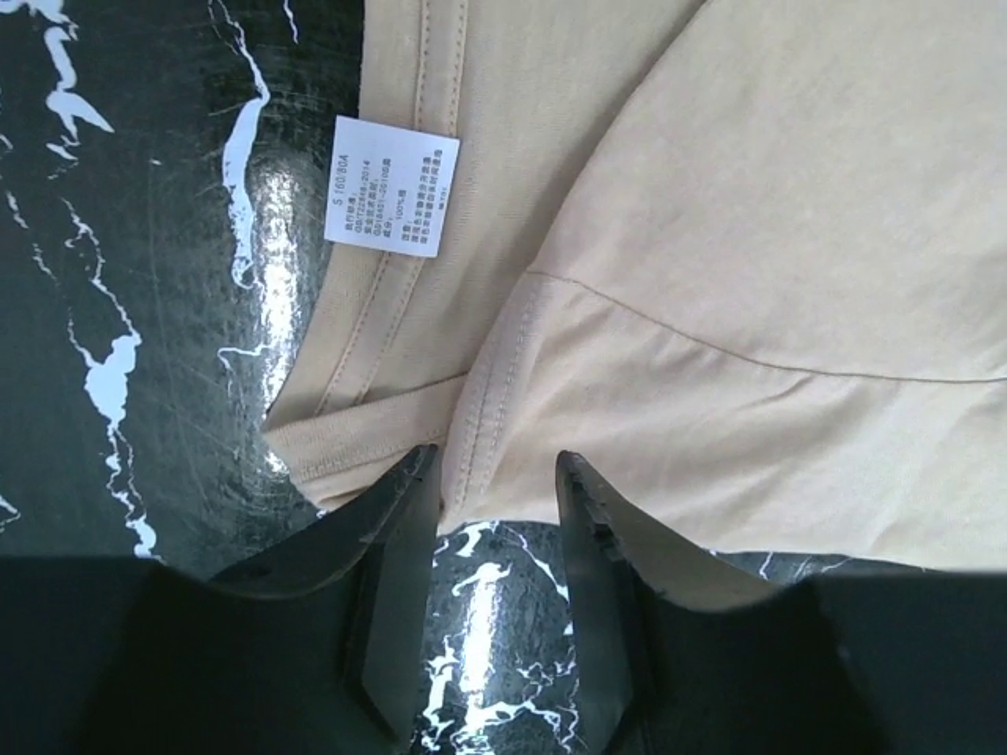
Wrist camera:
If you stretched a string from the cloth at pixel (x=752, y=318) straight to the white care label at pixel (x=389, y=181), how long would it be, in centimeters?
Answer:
They're about 12.2 cm apart.
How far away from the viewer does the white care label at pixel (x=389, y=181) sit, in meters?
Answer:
That's 0.158 m.
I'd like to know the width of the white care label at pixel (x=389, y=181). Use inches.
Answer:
About 1.2 in, judging by the image.
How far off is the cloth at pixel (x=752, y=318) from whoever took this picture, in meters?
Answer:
0.199 m.
